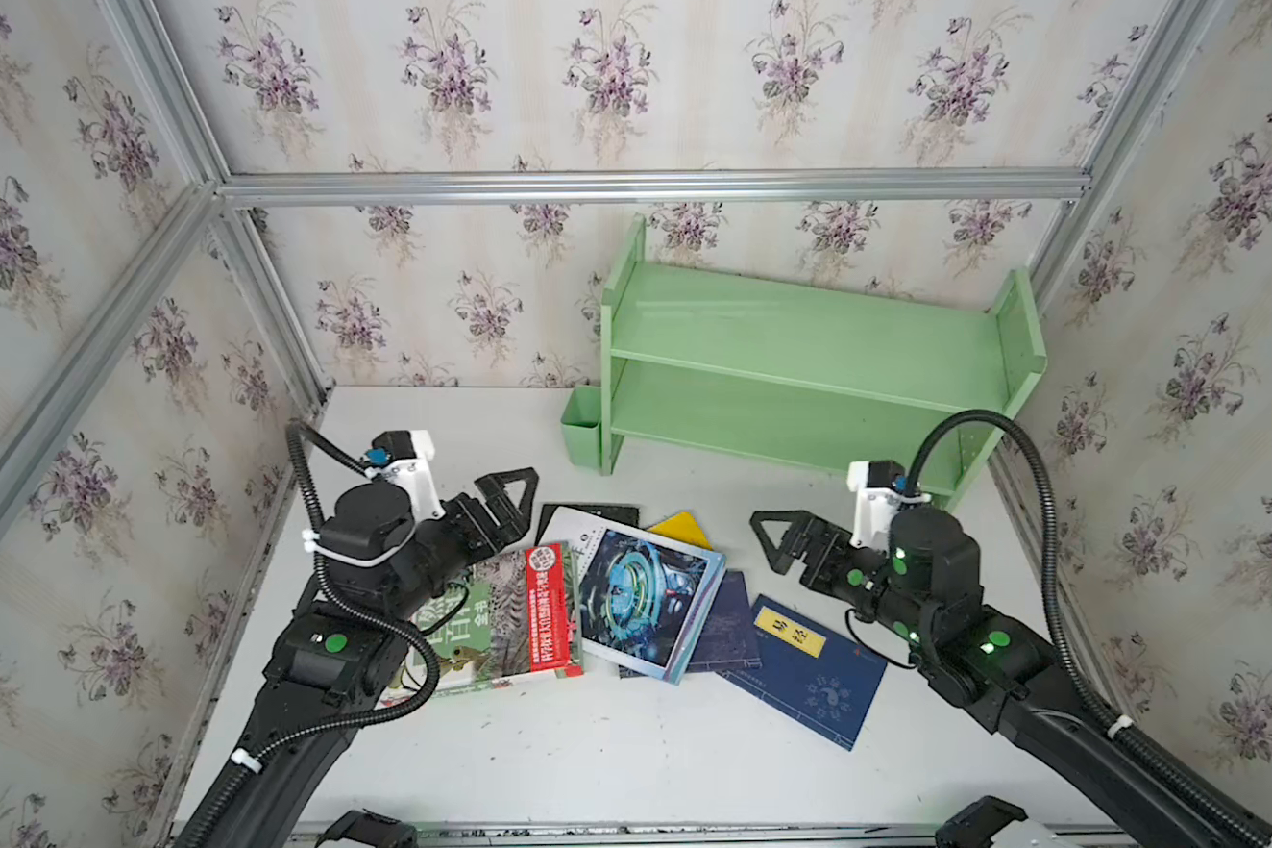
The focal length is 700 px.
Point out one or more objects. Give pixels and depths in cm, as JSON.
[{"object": "aluminium frame horizontal bar", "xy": [514, 187], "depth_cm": 101.8}, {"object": "blue thin booklet", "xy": [827, 682], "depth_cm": 89.2}]
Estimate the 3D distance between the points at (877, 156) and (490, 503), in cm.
75.5
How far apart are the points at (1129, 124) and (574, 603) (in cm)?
95.0
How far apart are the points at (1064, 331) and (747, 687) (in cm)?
73.2
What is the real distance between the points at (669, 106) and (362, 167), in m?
0.449
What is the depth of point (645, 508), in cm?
106.4
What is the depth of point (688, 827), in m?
0.809
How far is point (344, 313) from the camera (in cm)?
118.3
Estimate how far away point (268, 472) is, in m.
1.126
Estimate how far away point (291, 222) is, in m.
1.083
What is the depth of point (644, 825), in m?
0.808
